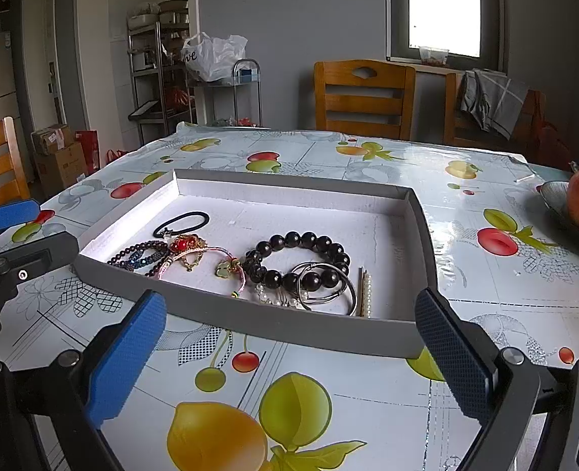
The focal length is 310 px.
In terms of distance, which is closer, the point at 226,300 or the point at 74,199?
the point at 226,300

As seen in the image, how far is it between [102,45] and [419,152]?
96.94 inches

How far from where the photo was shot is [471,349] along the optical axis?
0.073m

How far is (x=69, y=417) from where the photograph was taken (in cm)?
4.7

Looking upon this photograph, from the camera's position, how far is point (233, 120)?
1197mm

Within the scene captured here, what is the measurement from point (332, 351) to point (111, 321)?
0.171 m

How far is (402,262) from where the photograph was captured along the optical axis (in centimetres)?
26.6

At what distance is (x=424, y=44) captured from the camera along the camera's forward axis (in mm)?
1092

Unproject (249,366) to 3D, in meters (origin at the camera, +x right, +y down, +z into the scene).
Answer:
(-0.026, 0.085, 0.188)

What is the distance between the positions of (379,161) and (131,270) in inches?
15.75

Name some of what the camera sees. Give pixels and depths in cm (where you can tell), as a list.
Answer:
- black bead bracelet (295,260)
- dark purple bead bracelet (140,254)
- black hair tie (182,224)
- shallow grey tray (422,240): 25.3 cm
- pearl strand (365,291)
- pink cord bracelet (225,267)

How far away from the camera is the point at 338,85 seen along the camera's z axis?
3.866 ft

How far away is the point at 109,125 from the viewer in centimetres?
212.1

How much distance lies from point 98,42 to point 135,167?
214.7 centimetres

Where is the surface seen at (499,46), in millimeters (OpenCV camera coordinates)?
(931, -795, 936)

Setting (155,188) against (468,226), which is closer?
(468,226)

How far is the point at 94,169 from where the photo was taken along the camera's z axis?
77.09 inches

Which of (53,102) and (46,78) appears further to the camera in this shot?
(53,102)
